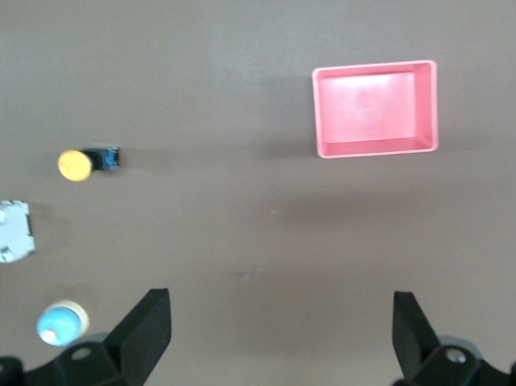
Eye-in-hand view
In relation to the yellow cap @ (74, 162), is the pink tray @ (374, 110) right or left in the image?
right
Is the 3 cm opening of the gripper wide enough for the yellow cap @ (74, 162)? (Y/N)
N
